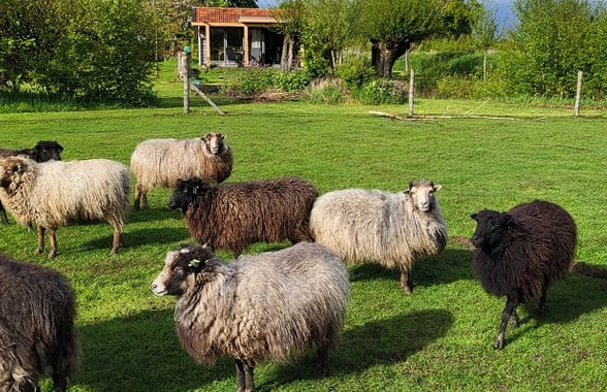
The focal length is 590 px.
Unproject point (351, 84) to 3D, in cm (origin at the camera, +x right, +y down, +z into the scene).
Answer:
(219, -510, 2677)

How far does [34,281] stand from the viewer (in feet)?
12.0

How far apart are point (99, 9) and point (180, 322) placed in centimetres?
2142

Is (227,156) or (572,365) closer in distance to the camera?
(572,365)

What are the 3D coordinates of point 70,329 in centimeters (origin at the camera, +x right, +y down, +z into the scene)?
(-150, 86, 381)

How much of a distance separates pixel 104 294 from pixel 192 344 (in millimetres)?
2233

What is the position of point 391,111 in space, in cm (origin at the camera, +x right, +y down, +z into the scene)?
(349, -332, 2317)

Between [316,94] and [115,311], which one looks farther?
[316,94]

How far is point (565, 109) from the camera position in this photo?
24177 millimetres

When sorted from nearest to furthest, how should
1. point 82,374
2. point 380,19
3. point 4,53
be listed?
point 82,374 → point 4,53 → point 380,19

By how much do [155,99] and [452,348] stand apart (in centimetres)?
2155

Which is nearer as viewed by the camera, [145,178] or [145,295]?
[145,295]

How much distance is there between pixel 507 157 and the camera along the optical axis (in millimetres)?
13331

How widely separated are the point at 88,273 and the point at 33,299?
9.84 ft

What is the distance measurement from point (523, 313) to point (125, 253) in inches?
180

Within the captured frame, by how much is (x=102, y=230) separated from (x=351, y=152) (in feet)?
23.6

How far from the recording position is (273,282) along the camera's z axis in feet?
13.6

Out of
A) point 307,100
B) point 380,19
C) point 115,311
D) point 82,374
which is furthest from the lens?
point 380,19

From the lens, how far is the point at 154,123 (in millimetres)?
18710

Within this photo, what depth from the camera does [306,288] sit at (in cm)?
417

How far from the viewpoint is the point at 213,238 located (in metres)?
6.56

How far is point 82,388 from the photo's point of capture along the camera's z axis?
429cm

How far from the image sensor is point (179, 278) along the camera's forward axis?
13.3 feet
